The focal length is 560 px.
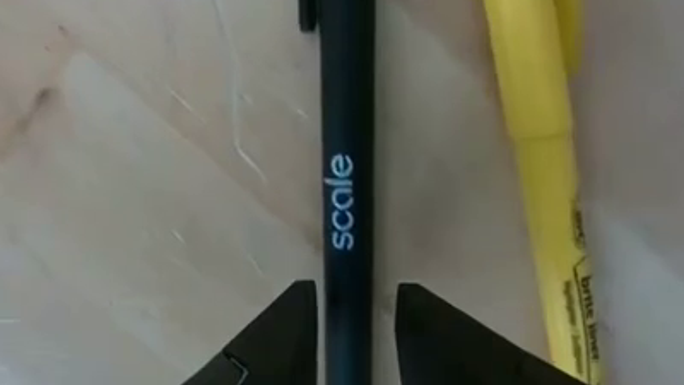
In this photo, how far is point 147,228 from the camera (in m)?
0.116

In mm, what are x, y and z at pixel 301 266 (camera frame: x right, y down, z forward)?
(-9, 16, 118)

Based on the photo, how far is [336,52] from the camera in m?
0.101

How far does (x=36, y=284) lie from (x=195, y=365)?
0.130ft

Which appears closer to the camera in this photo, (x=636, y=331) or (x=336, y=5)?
(x=336, y=5)

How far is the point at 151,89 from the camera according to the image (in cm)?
11.0

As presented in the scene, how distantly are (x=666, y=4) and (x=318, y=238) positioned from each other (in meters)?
0.085

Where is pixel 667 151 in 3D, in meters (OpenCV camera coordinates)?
(0.069, -0.009, 0.123)

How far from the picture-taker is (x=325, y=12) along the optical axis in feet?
0.332

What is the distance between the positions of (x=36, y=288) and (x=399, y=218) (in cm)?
8.1

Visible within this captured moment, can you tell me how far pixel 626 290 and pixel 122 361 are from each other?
0.116m

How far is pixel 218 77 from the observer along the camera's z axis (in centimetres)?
11.0

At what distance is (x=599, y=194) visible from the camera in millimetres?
124

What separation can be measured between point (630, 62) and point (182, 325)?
11.1 centimetres

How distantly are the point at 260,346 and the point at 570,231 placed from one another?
0.216 feet

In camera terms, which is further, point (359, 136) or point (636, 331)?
point (636, 331)

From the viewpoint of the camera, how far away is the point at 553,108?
0.339ft

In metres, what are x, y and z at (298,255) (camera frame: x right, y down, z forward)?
(-0.009, 0.014, 0.118)

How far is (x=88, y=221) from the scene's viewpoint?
0.378ft

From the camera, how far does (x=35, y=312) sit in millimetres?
119
